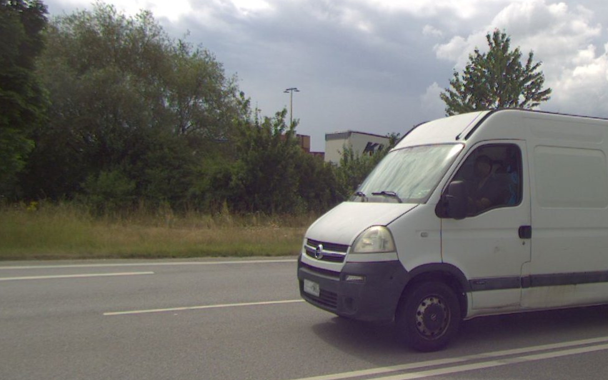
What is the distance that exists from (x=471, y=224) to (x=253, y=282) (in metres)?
4.61

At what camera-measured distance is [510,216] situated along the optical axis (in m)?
6.18

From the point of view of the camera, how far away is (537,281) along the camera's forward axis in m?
6.31

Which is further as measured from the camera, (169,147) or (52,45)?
(52,45)

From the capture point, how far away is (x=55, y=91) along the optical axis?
94.1ft

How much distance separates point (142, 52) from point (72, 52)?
10.7 feet

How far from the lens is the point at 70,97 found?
94.8 ft

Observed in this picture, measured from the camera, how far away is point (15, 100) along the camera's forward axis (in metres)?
18.9

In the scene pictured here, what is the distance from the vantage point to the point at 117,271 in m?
10.9

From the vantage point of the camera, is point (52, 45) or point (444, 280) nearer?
point (444, 280)

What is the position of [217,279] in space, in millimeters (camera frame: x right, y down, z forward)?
(-1318, 1344, 9781)

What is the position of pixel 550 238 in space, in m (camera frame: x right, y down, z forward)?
(2.68, 0.51, 6.39)

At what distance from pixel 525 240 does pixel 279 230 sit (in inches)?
536

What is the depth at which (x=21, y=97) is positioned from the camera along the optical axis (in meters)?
19.6

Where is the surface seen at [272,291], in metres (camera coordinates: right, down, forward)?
(-0.43, 1.39, 8.90)

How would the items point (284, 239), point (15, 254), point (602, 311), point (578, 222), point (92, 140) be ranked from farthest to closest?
1. point (92, 140)
2. point (284, 239)
3. point (15, 254)
4. point (602, 311)
5. point (578, 222)

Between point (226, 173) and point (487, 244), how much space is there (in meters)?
23.0

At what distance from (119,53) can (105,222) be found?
12.7 m

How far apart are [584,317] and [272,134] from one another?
2155cm

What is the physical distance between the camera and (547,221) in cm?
636

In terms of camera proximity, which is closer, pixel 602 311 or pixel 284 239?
pixel 602 311

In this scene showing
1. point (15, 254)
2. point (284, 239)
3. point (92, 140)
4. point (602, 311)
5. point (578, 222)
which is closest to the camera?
point (578, 222)

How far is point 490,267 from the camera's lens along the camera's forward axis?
6403 millimetres
